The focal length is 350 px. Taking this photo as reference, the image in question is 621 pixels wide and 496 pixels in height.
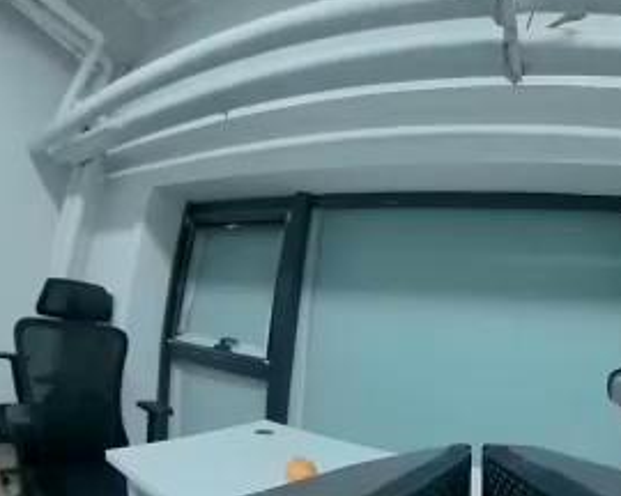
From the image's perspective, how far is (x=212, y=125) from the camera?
1.916 metres

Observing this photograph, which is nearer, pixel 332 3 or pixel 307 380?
pixel 332 3

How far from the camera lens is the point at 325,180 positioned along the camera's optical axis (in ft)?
5.530

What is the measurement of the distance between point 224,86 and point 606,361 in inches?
77.37

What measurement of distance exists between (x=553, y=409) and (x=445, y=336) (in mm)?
567

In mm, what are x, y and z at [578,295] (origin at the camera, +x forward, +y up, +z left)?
(1096, -187, -1052)

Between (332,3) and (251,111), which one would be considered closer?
(332,3)

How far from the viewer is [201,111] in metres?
1.702

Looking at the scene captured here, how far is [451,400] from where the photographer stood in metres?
1.314

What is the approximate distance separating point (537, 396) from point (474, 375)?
0.281 metres

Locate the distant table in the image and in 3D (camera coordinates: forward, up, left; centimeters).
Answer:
(208, 469), at (88.4, -56.4, 31.1)

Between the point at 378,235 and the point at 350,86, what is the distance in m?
0.728

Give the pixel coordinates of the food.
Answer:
(300, 474)

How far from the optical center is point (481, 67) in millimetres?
969

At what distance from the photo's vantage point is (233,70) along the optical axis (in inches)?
60.88

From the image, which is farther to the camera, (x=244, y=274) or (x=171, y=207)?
(x=171, y=207)

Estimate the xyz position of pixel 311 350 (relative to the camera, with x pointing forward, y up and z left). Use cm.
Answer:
(178.6, -51.2, 1.1)

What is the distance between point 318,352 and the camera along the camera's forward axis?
175.9 cm

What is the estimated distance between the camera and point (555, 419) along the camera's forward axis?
1.038 meters
